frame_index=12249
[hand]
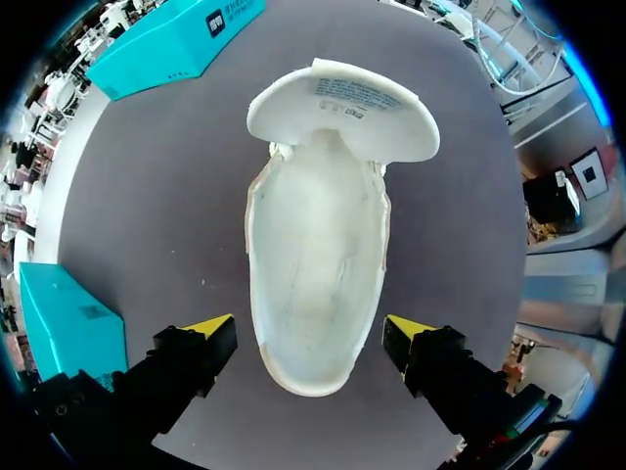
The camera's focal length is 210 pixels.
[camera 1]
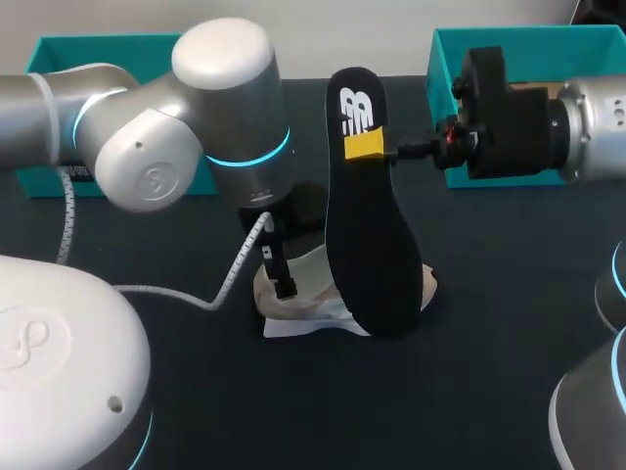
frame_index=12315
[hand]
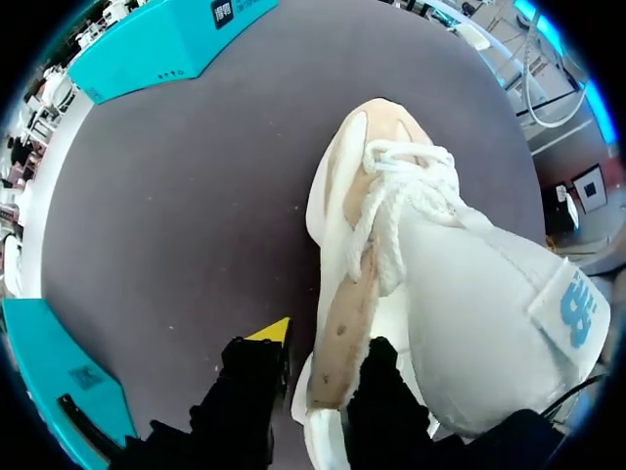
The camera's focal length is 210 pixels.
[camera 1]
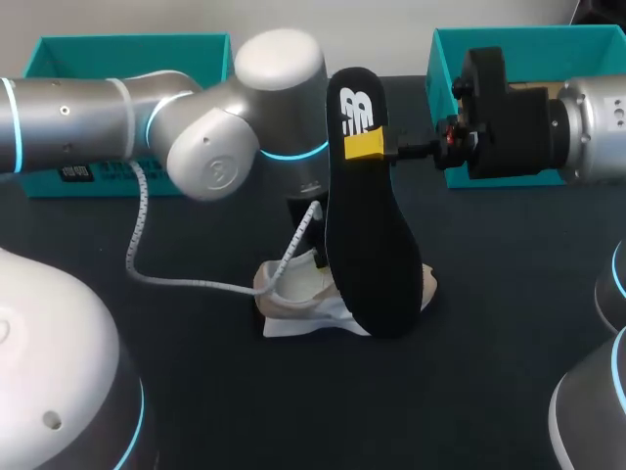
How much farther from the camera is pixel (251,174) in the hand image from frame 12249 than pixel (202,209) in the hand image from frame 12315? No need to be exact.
58 millimeters
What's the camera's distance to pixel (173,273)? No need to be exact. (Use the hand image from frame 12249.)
204 millimeters
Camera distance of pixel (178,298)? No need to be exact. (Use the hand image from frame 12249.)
201 millimeters
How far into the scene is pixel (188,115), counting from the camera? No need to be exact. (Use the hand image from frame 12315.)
173 millimeters
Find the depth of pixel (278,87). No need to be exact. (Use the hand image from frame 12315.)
185 millimeters
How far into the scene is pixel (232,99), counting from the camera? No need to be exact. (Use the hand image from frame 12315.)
179 millimeters
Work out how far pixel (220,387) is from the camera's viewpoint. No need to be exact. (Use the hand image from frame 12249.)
190 millimeters
